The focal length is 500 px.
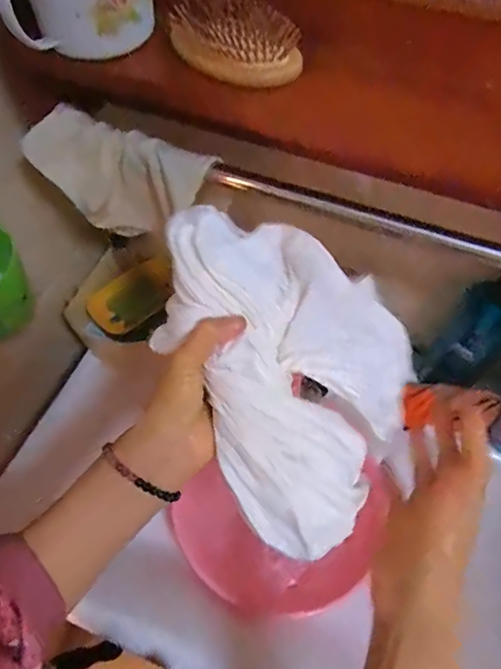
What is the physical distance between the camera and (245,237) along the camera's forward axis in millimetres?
372

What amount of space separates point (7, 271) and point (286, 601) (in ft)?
1.594

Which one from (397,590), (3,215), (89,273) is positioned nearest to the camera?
(397,590)

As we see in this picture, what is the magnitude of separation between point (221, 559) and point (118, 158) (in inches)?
19.43

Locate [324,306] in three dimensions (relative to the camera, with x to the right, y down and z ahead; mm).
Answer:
(54, -20, 360)

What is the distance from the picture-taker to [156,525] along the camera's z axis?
653 millimetres

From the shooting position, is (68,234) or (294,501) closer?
(294,501)

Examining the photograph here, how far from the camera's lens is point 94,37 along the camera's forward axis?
0.364 m

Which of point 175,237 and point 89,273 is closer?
point 175,237

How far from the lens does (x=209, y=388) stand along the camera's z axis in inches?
13.59

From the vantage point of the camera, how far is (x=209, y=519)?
25.85 inches

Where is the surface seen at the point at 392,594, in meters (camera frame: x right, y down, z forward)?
(0.091, 0.166, 0.317)

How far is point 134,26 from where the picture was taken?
37.4 centimetres

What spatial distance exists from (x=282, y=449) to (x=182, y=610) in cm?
40.5

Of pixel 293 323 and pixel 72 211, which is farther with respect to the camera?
pixel 72 211

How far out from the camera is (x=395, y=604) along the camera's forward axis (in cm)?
31.2

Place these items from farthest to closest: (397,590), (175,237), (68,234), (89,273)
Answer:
(89,273) > (68,234) > (175,237) > (397,590)

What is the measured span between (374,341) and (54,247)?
15.42 inches

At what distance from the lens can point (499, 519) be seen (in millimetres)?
570

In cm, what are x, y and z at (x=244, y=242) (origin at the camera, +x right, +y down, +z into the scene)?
(-0.4, -6.9, 37.2)

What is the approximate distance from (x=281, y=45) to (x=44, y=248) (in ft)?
1.146

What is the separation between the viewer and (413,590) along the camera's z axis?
0.309 metres
